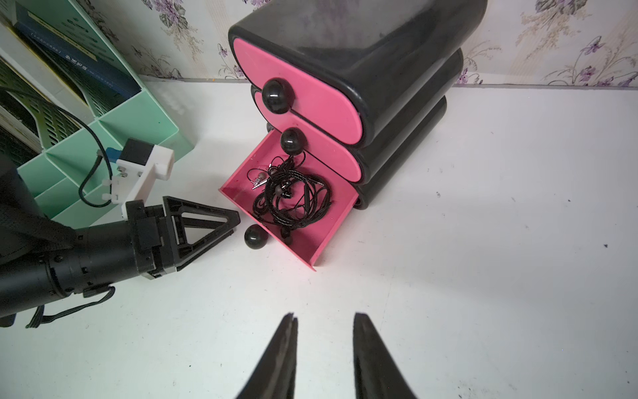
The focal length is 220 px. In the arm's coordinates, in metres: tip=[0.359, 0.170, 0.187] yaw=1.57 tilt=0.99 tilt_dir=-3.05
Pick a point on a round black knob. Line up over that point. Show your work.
Round black knob: at (277, 94)
Going straight down, the gripper lands at: (343, 333)
Offset right in the image ≈ -0.043 m
Offset up in the image ≈ 0.172 m
Image right, in the arm's axes = (cos(yaw), sin(yaw)) = (cos(1.57), sin(1.57)) = (0.001, 1.000)
Image up, in the arm's axes = (-sin(yaw), cos(yaw)) = (-1.000, 0.001)
Move = offset right × image right + offset up × image up = -0.043 × (0.001, 1.000) + 0.172 × (-1.000, 0.001) = (-0.172, -0.043) m
Target = tip + move = (0.359, 0.170) + (-0.172, -0.043) = (0.187, 0.127) m
Distance to move = √((-0.172)² + (-0.043)²) = 0.177 m
Lined up to begin with (within 0.02 m)? 0.177 ≥ 0.02, so no
